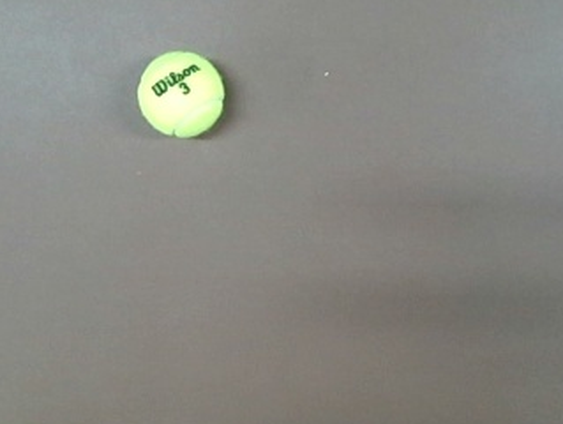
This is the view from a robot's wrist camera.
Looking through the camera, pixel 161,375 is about 625 millimetres away.
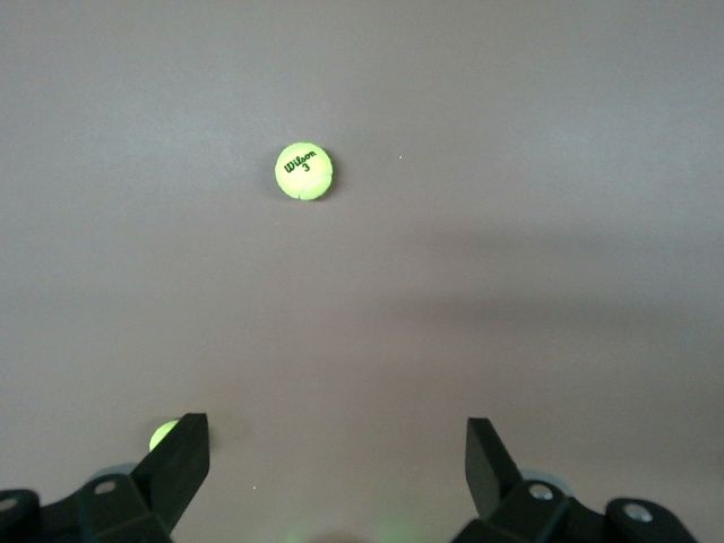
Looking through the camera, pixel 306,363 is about 621 millimetres away.
